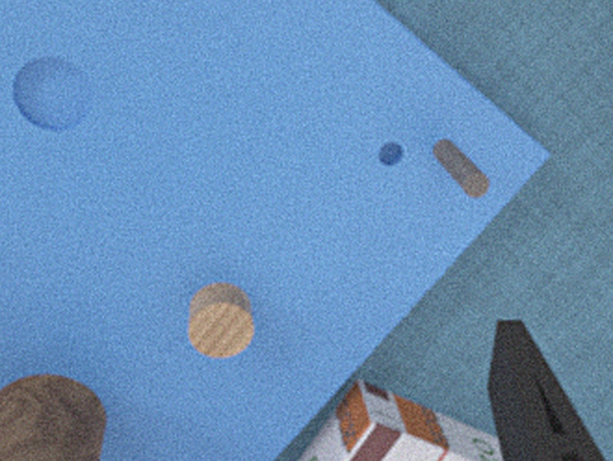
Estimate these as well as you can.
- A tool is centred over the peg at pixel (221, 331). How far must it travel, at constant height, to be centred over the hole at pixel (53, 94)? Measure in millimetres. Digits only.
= 72
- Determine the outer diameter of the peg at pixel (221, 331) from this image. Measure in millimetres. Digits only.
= 17
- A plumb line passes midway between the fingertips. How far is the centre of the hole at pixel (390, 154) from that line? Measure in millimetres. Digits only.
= 51
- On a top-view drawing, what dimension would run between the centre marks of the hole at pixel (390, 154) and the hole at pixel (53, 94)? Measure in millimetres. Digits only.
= 85
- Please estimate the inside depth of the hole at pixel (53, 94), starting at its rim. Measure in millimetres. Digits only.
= 3
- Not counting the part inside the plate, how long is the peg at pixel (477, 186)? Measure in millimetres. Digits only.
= 26
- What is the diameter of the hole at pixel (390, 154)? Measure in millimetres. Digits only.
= 7
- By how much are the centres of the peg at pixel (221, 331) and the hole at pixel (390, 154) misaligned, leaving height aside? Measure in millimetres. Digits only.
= 64
